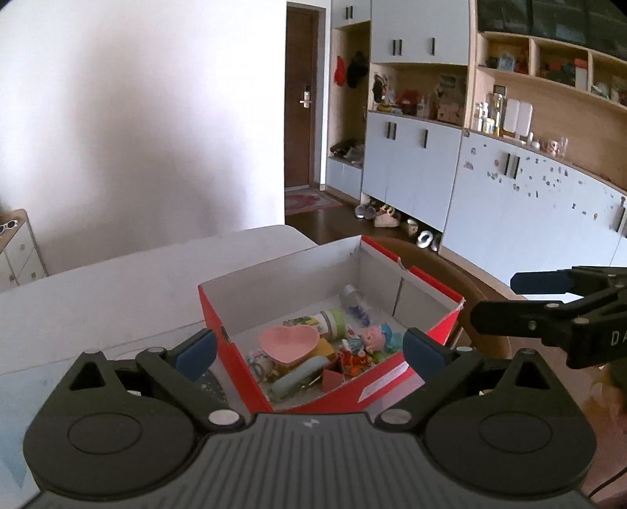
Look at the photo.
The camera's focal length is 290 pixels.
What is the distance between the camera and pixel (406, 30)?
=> 5.3 feet
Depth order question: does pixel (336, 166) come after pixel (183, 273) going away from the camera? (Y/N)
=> Y
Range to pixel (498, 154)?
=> 4.8 feet
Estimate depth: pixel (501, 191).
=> 5.0 feet
